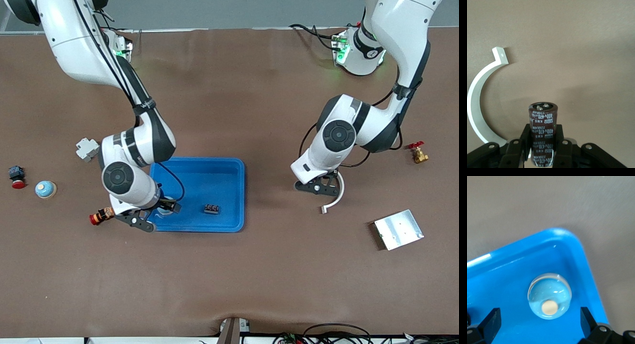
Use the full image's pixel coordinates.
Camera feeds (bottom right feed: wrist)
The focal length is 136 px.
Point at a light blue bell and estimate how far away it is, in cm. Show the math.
Position in the image: (549, 296)
Edge pixels: (539, 275), (559, 316)
Apparent size = sqrt((559 - 539)^2 + (316 - 275)^2) = 46 px
True size ≈ 6.2 cm
Depth = focal length * true size / apparent size = 136 * 6.2 / 46 = 18.3 cm
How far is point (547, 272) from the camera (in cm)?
20.1
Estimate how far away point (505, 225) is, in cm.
18.9
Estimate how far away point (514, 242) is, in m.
0.162
